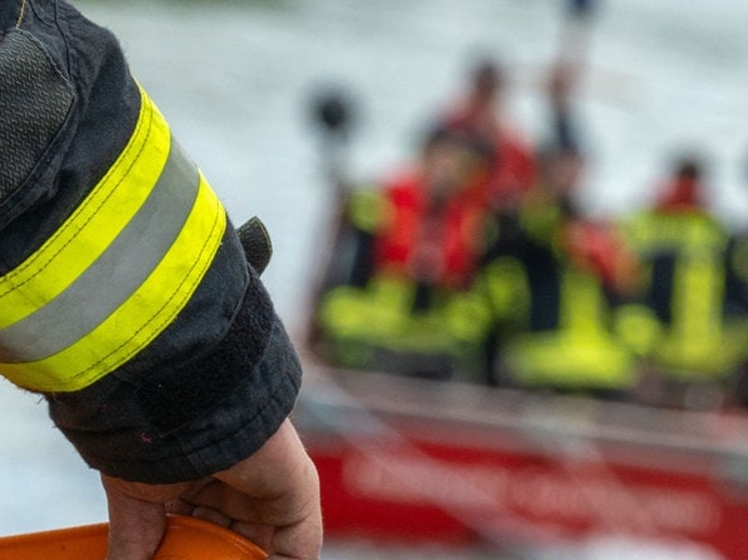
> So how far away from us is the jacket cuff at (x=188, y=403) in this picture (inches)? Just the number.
81.5
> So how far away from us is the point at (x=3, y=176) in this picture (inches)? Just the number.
78.0
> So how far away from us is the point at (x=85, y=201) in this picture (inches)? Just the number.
79.8
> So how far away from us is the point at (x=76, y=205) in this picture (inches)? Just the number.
79.7
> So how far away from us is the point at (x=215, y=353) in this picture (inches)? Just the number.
81.3
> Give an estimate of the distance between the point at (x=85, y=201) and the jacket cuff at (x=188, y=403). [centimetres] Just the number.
14.3
